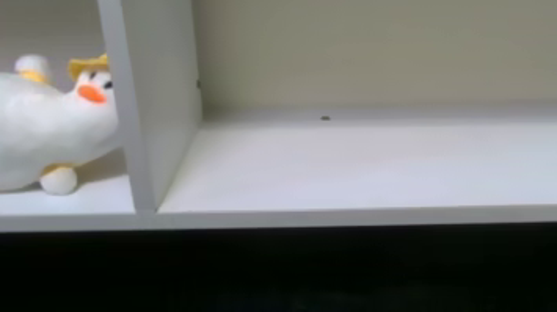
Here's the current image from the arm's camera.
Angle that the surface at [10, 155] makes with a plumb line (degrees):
5°
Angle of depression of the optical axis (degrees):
26°
